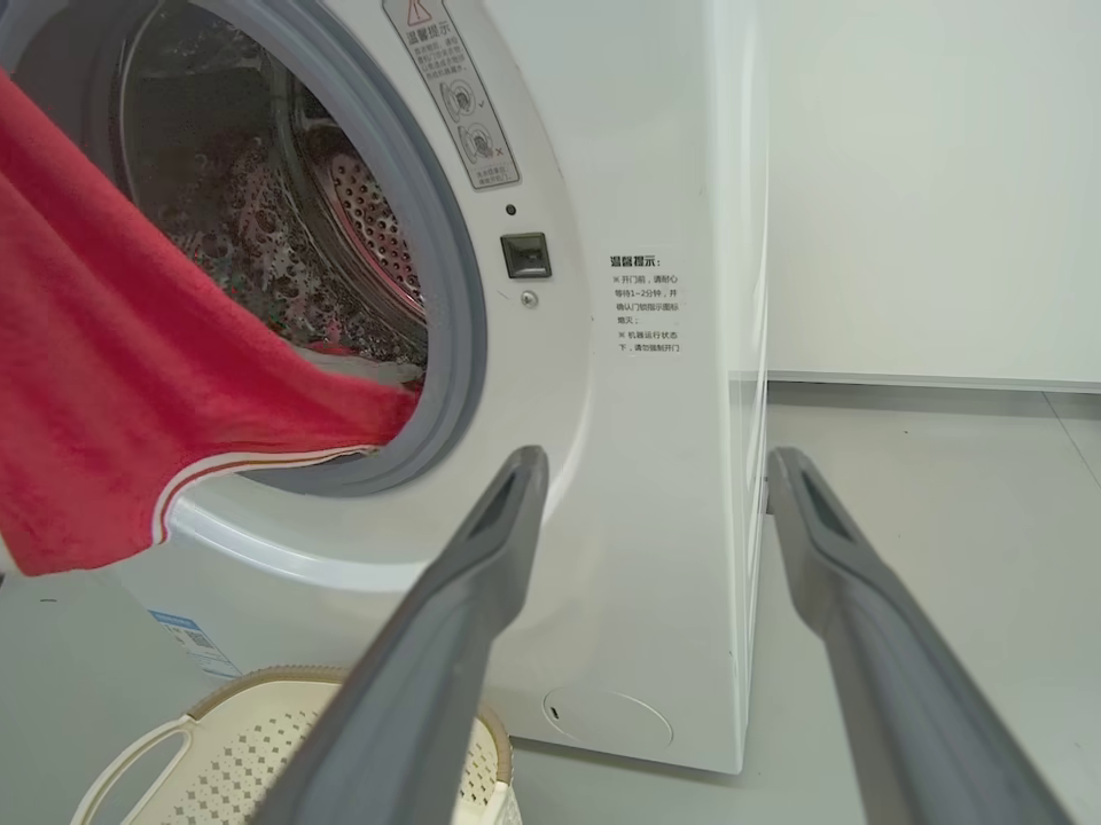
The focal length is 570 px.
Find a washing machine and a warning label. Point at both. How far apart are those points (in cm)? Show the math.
Washing machine: pixel (454, 175), depth: about 23.9 cm
Warning label: pixel (642, 276), depth: about 22.7 cm
Gap in the image plane: about 9.2 cm
Depth gap = 23.9 - 22.7 = 1.2 cm
Distance = sqrt(gap in the image plane^2 + depth gap^2) = sqrt(9.2^2 + 1.2^2) = 9.3 cm
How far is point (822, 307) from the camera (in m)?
0.806
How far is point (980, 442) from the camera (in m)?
0.790
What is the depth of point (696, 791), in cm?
44.9
